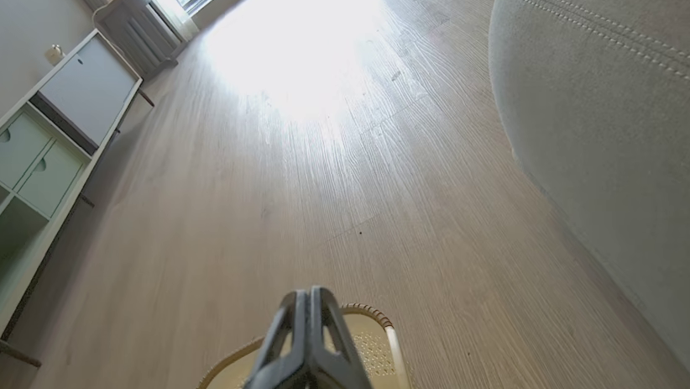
The segment joining the seat at <650, 125> and the surface at <192, 153> has a length of 151 centimeters.
Measured in 3D, the distance from the surface at <635, 183> to the surface at <253, 256> is 75 centimeters.
From the viewpoint of this photo, the seat at <650, 125> is 26 centimeters away.
The distance from the camera to the surface at <95, 368> is 93 centimeters.
